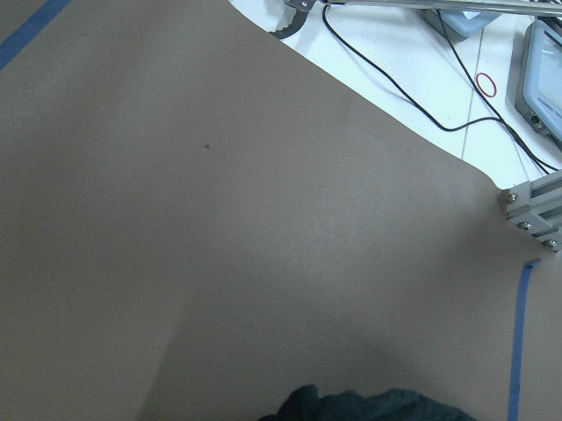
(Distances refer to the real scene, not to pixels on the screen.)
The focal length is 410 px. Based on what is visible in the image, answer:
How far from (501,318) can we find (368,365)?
13.4 cm

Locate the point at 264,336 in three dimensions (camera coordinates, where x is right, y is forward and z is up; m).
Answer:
(-0.009, 0.231, -0.070)

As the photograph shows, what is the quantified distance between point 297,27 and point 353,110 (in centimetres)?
18.0

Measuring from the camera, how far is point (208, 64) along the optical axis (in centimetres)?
28.0

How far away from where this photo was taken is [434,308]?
29.3cm

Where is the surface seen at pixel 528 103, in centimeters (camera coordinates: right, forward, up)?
(36.6, 60.4, 16.3)

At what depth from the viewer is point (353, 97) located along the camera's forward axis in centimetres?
32.9

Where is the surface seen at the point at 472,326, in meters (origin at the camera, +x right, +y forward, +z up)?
(0.142, 0.303, -0.085)

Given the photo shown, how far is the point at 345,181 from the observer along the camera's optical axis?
0.297 m

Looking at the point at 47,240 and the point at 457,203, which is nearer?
the point at 47,240

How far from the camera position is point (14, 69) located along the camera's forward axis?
0.224 meters

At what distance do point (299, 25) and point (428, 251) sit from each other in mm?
291

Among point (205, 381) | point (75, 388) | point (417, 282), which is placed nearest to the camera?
point (75, 388)

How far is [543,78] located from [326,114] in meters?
0.527

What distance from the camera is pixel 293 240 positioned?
10.36 inches

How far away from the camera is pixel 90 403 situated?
18.9cm

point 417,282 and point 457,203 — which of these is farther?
point 457,203

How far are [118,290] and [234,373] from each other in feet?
0.243

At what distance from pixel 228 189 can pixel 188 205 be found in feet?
0.092

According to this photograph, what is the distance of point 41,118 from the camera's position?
22.2 centimetres

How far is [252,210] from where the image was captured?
0.258 meters

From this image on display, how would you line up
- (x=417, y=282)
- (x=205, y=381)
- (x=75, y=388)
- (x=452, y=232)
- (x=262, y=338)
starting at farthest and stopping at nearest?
(x=452, y=232), (x=417, y=282), (x=262, y=338), (x=205, y=381), (x=75, y=388)

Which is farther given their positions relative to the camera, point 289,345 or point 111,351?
point 289,345
